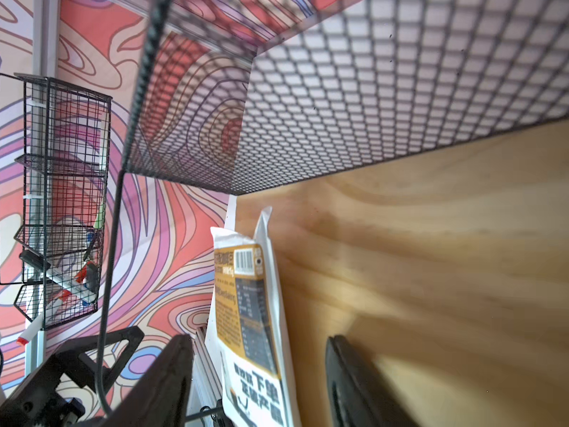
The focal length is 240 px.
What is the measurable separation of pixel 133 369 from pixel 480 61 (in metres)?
0.848

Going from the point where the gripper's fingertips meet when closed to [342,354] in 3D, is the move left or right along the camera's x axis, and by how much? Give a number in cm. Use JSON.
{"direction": "right", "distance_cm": 2.7}

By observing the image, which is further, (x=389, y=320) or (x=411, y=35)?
(x=389, y=320)

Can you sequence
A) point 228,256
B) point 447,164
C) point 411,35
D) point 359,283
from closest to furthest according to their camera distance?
point 411,35, point 447,164, point 359,283, point 228,256

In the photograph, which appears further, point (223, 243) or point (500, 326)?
point (223, 243)

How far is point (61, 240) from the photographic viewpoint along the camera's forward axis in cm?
43.5

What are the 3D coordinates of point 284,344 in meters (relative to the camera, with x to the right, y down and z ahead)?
(-0.001, 0.055, 0.108)

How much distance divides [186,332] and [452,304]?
0.769 metres

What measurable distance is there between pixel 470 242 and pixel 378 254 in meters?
0.028

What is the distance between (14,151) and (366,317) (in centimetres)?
62.9

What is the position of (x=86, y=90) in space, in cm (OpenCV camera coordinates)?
(-36.3, -20.9, 40.5)

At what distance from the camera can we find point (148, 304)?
0.606 metres

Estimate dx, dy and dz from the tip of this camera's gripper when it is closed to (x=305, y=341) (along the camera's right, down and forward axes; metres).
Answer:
(0.017, 0.007, 0.021)

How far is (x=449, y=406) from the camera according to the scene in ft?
0.230

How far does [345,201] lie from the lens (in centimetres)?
10.5

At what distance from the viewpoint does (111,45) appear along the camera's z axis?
0.439 metres

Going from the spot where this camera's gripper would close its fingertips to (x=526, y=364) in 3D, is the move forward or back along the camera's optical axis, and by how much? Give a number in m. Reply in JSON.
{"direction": "back", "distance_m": 0.035}

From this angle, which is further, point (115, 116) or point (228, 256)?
point (115, 116)

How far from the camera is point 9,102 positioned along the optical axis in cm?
38.1

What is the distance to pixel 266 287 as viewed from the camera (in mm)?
110

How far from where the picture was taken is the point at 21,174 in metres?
0.410

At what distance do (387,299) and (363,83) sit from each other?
65 millimetres

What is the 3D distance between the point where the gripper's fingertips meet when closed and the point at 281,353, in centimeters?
1.4

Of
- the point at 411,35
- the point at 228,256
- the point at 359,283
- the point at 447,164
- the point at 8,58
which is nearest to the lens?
the point at 411,35

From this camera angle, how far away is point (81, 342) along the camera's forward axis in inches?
9.08

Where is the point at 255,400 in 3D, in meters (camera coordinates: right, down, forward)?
(-0.015, 0.088, 0.120)
